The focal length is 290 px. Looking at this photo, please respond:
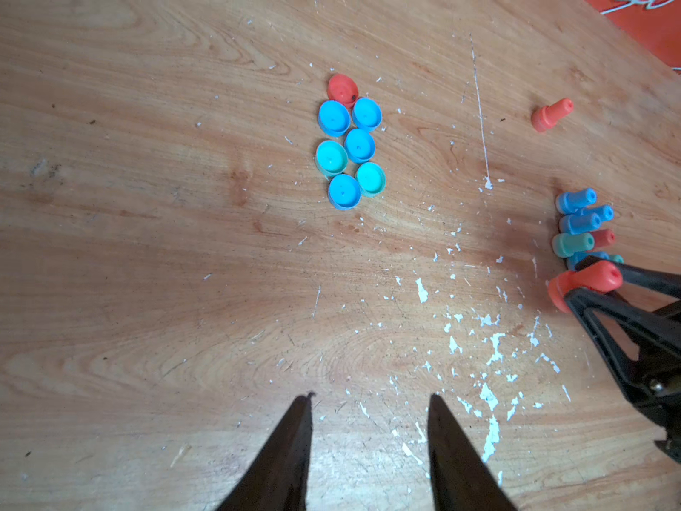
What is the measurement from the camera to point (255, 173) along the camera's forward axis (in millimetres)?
215

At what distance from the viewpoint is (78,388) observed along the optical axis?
0.17 metres

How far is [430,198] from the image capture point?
0.26 m

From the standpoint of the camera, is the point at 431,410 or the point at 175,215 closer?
the point at 431,410

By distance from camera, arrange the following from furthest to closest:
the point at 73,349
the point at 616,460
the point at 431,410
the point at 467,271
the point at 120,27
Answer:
1. the point at 616,460
2. the point at 467,271
3. the point at 120,27
4. the point at 73,349
5. the point at 431,410

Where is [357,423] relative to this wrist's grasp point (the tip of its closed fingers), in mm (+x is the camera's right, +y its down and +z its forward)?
(4, 67, 117)

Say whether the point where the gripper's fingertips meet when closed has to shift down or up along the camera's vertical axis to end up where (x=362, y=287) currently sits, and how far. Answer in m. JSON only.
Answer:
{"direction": "up", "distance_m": 0.024}

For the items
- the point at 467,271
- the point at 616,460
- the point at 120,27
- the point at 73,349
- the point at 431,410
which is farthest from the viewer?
the point at 616,460

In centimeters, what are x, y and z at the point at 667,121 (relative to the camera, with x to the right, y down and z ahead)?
(60.2, -23.1, 46.6)

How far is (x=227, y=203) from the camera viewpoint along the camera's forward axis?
206mm

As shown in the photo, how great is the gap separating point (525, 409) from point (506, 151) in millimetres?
253

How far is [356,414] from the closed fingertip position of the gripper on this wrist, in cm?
13.3

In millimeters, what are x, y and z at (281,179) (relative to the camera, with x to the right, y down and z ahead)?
(-43, -54, 221)

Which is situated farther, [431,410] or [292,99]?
[292,99]

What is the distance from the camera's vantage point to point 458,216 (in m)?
0.27

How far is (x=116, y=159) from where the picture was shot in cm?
19.0

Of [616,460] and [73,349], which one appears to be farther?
[616,460]

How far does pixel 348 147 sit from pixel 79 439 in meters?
0.24

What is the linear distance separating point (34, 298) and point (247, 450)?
0.14 metres

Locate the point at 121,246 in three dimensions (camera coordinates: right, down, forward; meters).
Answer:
(-0.130, -0.005, 0.185)

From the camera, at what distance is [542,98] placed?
34.5 cm

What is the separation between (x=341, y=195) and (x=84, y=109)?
0.17 metres

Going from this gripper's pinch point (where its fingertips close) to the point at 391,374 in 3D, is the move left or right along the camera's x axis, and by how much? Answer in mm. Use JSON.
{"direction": "right", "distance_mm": 32}

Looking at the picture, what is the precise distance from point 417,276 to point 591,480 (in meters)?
0.28

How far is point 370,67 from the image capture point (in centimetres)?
26.3

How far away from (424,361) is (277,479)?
192 millimetres

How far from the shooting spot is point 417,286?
0.804ft
